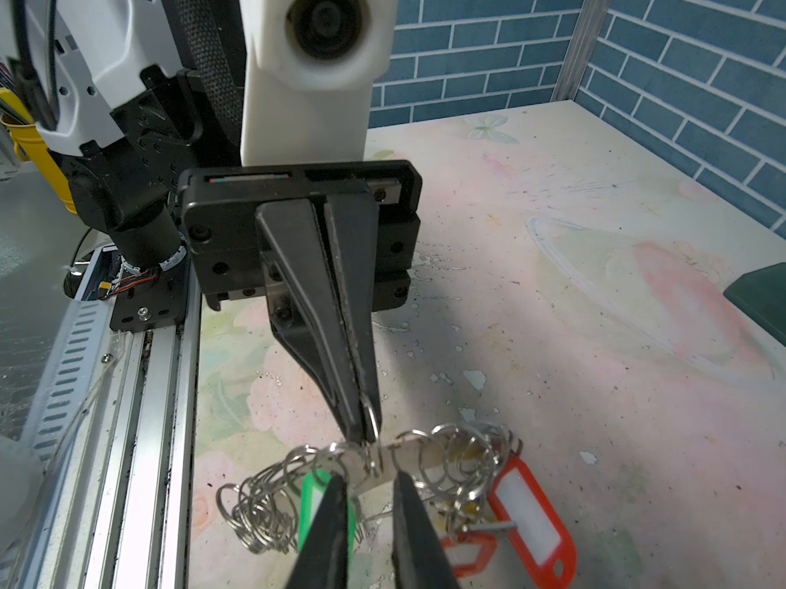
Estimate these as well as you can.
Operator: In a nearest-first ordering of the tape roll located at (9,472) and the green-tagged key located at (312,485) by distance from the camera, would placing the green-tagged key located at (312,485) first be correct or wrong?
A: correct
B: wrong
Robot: A
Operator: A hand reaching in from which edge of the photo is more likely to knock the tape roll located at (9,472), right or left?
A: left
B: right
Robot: A
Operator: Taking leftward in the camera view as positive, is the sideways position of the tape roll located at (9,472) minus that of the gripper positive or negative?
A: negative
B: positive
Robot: B
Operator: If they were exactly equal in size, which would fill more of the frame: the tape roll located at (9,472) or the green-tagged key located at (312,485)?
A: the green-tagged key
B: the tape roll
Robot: A
